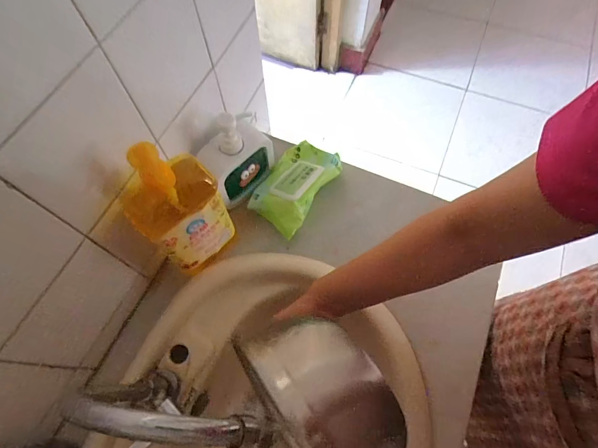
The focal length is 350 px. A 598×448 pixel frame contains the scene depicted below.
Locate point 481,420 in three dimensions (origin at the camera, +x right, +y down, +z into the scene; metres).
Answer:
(0.338, 0.365, 0.657)

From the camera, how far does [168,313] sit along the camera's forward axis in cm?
53.6

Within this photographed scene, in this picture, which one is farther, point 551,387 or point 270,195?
point 270,195

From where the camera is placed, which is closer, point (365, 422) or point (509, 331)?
point (365, 422)

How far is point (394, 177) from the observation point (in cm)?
143.4

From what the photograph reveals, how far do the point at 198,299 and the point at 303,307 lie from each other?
173 mm

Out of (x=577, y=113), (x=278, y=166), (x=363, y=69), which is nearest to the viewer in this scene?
(x=577, y=113)

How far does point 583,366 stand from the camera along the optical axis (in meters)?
0.34

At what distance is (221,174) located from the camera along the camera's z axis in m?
0.56

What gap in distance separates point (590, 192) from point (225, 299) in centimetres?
45.7

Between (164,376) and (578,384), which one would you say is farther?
(164,376)

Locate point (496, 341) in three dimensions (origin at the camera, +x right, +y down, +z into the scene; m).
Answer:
(0.296, 0.176, 0.530)

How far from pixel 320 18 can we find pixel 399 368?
52.29 inches

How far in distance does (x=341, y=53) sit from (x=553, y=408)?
5.232ft

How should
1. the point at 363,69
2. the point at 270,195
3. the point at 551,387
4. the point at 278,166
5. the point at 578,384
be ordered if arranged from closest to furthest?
1. the point at 578,384
2. the point at 551,387
3. the point at 270,195
4. the point at 278,166
5. the point at 363,69

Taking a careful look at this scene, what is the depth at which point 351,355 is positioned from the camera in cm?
38.0

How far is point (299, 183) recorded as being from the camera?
59.3 cm

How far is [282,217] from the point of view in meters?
0.58

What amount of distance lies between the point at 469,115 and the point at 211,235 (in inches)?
55.81

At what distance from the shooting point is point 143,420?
0.23 meters

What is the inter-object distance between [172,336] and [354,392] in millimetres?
293

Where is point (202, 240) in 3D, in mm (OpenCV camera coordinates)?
(-139, 24, 507)

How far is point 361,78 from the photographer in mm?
1603
